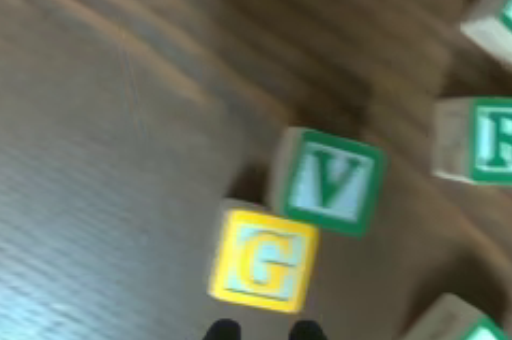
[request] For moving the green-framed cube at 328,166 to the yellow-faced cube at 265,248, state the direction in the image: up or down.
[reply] down
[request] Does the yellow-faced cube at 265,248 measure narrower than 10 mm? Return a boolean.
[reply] false
